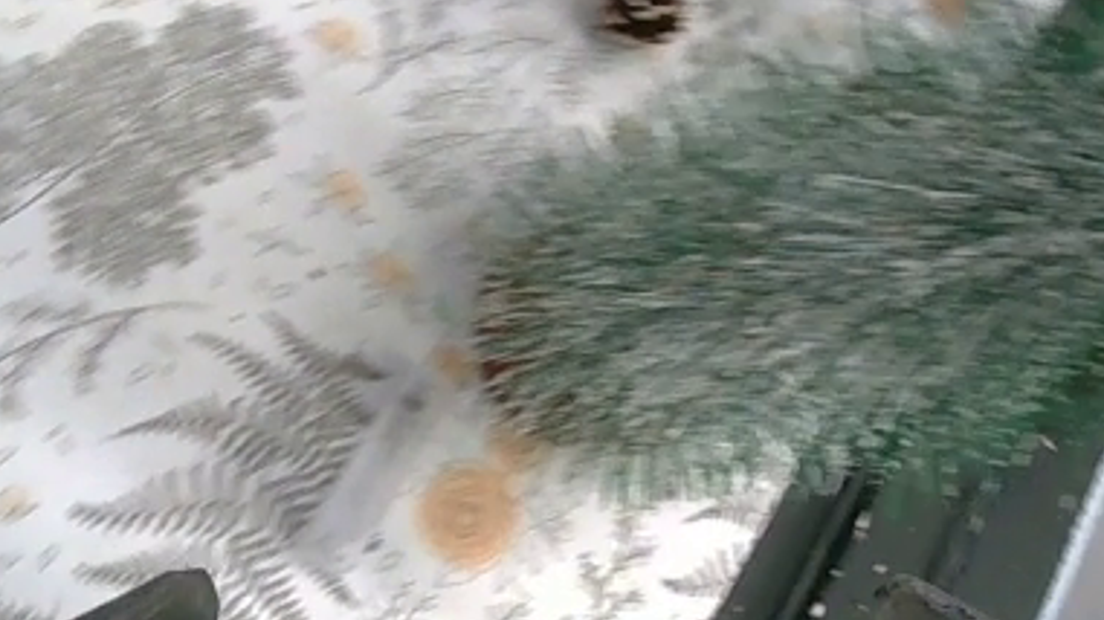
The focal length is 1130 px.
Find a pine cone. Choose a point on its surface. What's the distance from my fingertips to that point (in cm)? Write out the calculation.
Where the fingertips would meet: pixel (537, 603), depth ≈ 14.9 cm
Pine cone: pixel (647, 10), depth ≈ 47.2 cm
Forward = object depth − fingertip depth = 47.2 − 14.9 = 32.3 cm
Right of the fingertips ≈ 4.2 cm
Down from the fingertips ≈ -20.7 cm
Distance = √(forward² + right² + down²) = √(32.3² + 4.2² + (-20.7)²) = 38.6 cm
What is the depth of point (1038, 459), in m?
0.58
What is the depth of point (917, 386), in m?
0.25
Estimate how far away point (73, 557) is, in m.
0.36
